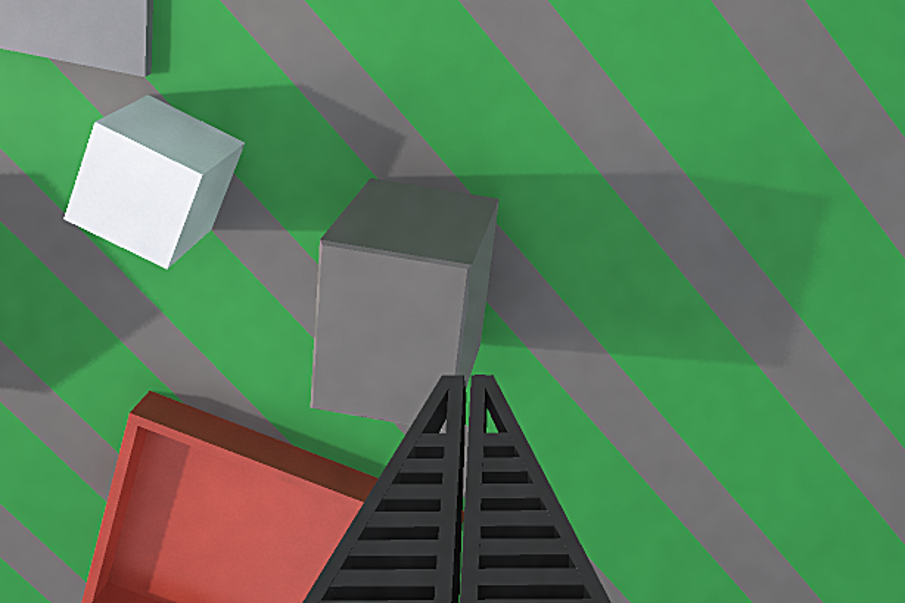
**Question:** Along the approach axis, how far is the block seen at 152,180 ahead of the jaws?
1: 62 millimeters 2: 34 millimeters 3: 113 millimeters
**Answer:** 3: 113 millimeters

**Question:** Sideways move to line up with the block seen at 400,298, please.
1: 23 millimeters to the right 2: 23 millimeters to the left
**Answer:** 2: 23 millimeters to the left

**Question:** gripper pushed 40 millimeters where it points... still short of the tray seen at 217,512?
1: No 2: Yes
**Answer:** 2: Yes

